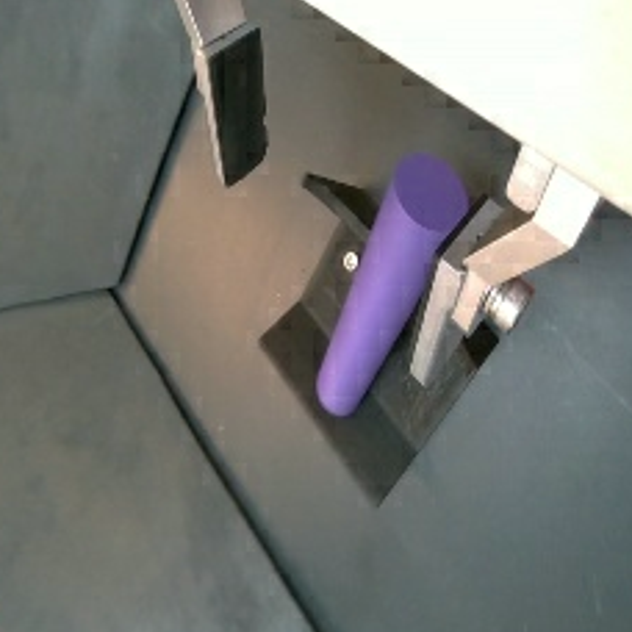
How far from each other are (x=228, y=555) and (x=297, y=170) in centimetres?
24.5

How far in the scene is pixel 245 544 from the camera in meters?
0.36

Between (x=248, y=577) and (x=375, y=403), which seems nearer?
(x=375, y=403)

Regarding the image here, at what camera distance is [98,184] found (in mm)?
394

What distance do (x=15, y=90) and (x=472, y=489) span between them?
42.7cm

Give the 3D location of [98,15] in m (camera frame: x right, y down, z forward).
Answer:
(-0.173, -0.179, 0.340)

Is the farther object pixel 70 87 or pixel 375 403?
pixel 70 87

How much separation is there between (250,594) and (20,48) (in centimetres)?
38.2

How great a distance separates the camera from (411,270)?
18.6 centimetres

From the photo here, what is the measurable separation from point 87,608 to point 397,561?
0.25 m

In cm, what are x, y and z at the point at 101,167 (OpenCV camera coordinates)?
(-19.5, -10.1, 38.8)

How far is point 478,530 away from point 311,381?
13.3 centimetres

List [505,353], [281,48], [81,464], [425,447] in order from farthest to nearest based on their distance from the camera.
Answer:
[81,464] > [281,48] > [425,447] > [505,353]

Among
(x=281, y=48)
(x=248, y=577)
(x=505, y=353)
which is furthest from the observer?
(x=248, y=577)

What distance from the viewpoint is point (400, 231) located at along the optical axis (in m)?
0.18

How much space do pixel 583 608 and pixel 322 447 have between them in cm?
18.2

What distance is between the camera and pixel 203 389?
39.6 centimetres

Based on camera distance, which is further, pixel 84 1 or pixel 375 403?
pixel 84 1

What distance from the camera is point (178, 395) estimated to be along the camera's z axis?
0.41 m

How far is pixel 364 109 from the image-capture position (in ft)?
0.99

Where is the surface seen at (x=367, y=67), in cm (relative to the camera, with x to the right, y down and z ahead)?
(3.5, -12.7, 29.8)

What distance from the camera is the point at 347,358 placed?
249mm

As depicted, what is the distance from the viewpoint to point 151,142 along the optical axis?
38.3 centimetres
